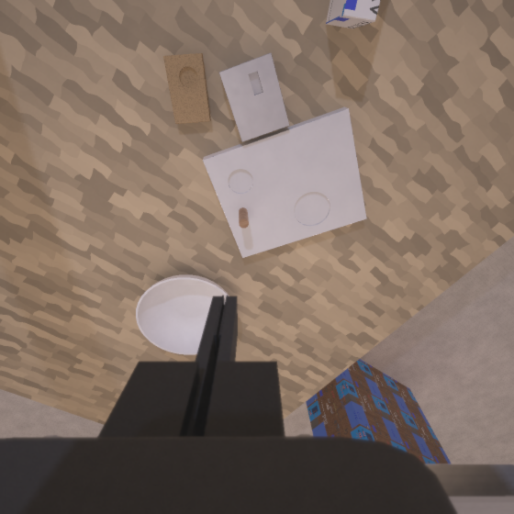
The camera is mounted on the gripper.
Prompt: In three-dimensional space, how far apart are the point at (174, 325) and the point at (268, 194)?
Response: 27.6 cm.

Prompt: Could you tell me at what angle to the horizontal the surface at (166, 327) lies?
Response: 43°.

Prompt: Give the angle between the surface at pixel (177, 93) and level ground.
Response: 0°.

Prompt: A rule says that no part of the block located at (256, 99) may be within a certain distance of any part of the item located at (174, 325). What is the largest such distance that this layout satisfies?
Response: 19.5 cm.

